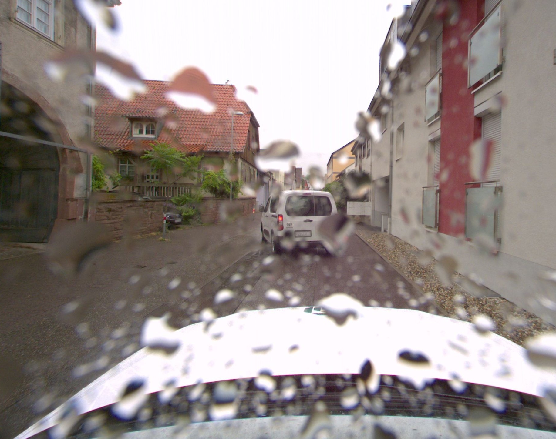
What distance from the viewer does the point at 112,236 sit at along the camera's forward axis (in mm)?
10260

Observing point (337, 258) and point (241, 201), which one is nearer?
point (337, 258)

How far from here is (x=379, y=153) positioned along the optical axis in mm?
15226

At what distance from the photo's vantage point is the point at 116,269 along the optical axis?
6.59 meters

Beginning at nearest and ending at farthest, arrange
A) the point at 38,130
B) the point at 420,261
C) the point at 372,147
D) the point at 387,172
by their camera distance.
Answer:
the point at 420,261
the point at 38,130
the point at 387,172
the point at 372,147

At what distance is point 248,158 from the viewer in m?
22.2

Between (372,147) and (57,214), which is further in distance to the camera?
(372,147)

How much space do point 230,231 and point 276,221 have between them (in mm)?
6052

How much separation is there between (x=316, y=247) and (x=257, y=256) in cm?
155

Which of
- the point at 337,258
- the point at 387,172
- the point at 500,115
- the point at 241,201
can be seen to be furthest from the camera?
the point at 241,201

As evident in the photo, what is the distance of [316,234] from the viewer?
761cm

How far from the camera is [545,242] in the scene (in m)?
3.25

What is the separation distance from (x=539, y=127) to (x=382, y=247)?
579 centimetres

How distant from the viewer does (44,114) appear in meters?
7.97

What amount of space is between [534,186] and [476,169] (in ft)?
5.90

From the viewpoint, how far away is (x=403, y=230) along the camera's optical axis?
10.1m

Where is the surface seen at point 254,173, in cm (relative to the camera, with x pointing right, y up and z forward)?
(-192, 404, 2620)

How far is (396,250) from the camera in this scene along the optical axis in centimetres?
812

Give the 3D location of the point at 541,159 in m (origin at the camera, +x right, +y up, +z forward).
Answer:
(3.40, 0.75, 3.27)

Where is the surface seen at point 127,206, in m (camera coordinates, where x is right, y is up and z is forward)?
(-4.88, 0.48, 10.72)

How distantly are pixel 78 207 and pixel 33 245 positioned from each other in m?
1.30

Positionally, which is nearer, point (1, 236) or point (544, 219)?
point (544, 219)

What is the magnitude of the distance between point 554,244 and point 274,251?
6.01 m
